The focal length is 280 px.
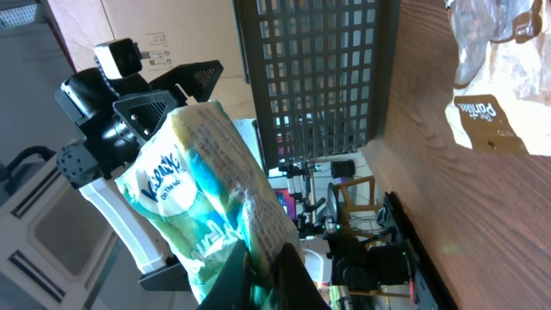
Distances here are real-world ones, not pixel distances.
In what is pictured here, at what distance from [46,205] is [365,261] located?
242.9 cm

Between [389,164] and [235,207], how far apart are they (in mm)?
586

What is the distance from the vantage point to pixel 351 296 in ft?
1.58

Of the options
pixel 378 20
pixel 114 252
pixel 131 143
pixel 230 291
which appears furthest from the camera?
pixel 114 252

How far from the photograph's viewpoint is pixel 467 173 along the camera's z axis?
1.122 feet

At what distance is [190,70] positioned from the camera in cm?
38.0

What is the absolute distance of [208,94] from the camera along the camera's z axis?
1.283 feet

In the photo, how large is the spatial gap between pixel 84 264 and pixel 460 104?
9.093 ft

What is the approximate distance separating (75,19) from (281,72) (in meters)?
0.55

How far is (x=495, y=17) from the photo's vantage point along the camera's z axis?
0.802 ft

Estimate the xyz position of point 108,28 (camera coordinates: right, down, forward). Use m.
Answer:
(-0.409, -0.311, 0.689)

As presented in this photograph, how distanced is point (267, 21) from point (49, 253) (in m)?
2.42

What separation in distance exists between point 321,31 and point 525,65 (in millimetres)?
313

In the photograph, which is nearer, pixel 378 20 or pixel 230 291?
pixel 230 291

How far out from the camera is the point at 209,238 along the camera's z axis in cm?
9.3

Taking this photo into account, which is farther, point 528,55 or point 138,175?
point 528,55

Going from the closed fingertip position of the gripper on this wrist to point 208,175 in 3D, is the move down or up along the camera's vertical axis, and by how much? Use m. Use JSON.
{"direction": "up", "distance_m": 0.028}

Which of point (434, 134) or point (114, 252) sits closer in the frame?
point (434, 134)

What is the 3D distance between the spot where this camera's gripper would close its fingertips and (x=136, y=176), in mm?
54

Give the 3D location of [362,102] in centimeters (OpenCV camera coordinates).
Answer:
(18.5, -10.5, 57.6)

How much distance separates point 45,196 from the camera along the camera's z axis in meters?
2.06

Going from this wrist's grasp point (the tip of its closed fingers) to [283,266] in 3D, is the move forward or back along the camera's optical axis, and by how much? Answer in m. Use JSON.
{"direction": "back", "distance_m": 0.022}

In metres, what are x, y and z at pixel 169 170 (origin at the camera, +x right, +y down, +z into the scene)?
(-0.033, 0.005, 0.089)

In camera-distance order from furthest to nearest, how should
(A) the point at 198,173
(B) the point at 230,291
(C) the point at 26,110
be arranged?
1. (C) the point at 26,110
2. (A) the point at 198,173
3. (B) the point at 230,291

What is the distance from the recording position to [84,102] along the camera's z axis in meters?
0.37

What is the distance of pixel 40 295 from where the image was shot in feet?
6.15

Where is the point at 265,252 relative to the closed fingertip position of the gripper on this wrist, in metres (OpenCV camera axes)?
(-0.002, -0.006, -0.014)
